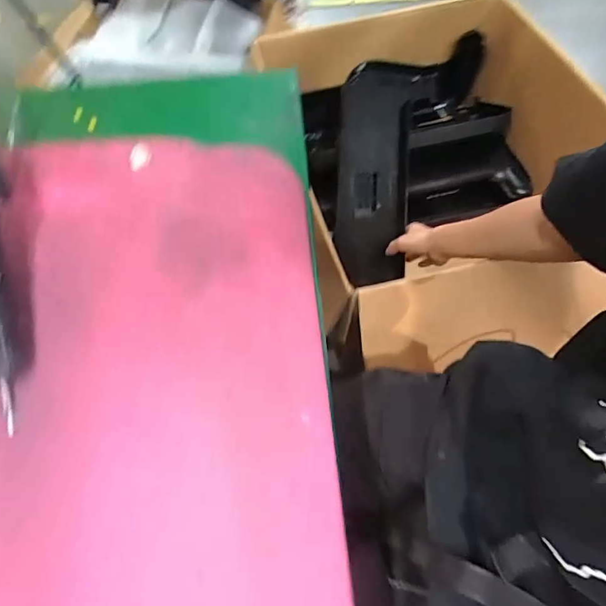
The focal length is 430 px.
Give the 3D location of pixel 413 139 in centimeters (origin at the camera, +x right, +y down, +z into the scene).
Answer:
(21.4, -31.9, 81.8)

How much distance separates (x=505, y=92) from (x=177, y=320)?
2.787 ft

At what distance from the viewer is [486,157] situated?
2.872ft

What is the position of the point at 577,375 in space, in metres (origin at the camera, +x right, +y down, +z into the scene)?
(0.228, 0.058, 0.378)

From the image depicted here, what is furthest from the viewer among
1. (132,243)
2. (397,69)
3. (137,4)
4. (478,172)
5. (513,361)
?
(137,4)

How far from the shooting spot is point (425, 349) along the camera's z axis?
626 mm

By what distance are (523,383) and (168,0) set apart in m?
1.279

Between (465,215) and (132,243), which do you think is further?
(465,215)

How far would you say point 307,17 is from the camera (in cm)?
150.9

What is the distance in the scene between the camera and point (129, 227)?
0.321 m

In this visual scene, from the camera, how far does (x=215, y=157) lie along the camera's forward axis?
0.355 m

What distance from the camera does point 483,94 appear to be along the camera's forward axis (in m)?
0.959

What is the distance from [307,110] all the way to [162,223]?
72.4 cm

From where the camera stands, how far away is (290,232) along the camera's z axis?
33.2 cm

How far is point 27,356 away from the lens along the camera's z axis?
0.932 feet

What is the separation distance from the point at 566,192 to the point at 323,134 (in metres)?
0.711

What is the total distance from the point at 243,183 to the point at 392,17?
0.671 metres

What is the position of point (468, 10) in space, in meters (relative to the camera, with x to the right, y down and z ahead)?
(0.335, -0.595, 0.832)

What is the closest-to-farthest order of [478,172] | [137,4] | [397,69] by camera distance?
[397,69] < [478,172] < [137,4]

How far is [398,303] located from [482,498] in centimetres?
24.4

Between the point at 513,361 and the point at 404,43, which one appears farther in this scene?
the point at 404,43

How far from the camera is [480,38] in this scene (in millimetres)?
863

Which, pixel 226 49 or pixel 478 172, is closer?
pixel 478 172
